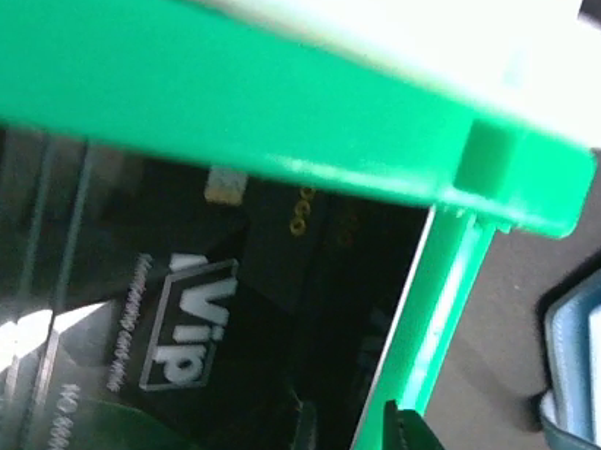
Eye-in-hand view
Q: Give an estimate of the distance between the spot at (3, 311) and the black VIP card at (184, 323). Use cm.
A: Best guess: 3 centimeters.
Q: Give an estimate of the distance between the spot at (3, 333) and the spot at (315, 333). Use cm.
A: Best guess: 6 centimeters.
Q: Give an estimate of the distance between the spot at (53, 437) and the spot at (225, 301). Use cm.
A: Best guess: 4 centimeters.
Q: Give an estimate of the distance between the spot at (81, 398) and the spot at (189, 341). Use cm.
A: Best guess: 2 centimeters.
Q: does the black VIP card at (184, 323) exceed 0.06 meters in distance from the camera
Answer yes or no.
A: yes
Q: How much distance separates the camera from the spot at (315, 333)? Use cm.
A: Maybe 13 centimeters.
